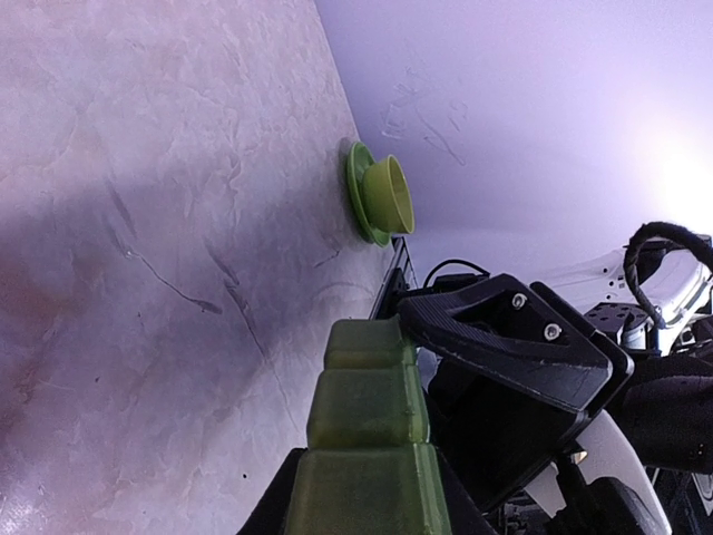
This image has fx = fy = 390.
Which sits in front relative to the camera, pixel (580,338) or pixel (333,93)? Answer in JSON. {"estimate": "pixel (580,338)"}
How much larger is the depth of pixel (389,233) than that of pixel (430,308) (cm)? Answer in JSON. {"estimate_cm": 43.6}
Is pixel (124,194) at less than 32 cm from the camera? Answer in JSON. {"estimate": true}
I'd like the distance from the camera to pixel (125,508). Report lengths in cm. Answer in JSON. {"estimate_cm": 12.7}
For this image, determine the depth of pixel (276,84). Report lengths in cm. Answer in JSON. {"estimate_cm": 35.5}
